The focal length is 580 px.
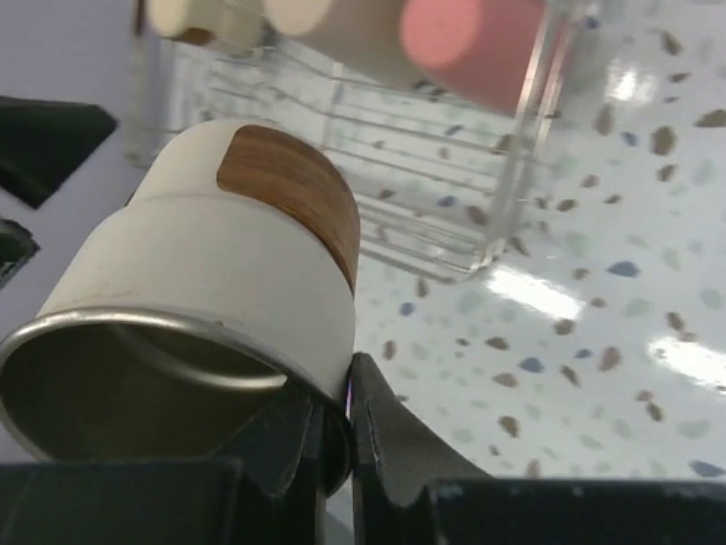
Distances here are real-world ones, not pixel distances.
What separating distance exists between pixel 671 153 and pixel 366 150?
24.9 centimetres

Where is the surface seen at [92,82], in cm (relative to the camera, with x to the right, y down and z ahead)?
(-31.7, -22.2, 67.0)

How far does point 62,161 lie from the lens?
252 mm

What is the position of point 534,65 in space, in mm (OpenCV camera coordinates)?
(95, -115, 325)

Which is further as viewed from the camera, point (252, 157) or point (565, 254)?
point (565, 254)

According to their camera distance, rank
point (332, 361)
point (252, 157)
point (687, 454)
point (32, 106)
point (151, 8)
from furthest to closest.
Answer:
point (151, 8), point (687, 454), point (32, 106), point (252, 157), point (332, 361)

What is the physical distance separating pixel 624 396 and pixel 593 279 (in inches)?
3.45

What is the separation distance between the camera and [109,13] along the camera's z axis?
65.5 centimetres

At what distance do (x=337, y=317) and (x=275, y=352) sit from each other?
0.084ft

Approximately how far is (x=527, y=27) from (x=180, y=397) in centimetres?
29.4

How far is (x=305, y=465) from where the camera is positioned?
0.07 metres

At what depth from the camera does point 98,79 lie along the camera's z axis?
67.3 centimetres

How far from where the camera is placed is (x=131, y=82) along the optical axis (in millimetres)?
703

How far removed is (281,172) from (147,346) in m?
0.06

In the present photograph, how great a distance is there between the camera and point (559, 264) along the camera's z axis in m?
0.44

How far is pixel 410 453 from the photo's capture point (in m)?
0.08

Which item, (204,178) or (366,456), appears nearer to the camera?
(366,456)

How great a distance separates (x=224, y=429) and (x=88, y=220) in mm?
669

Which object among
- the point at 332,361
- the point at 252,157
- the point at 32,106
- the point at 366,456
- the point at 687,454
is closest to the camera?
the point at 366,456

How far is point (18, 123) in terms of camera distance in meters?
0.24

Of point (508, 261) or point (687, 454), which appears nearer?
point (687, 454)

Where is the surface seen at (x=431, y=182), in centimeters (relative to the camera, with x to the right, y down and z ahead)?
(5.7, -7.6, 49.4)

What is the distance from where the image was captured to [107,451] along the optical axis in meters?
0.14
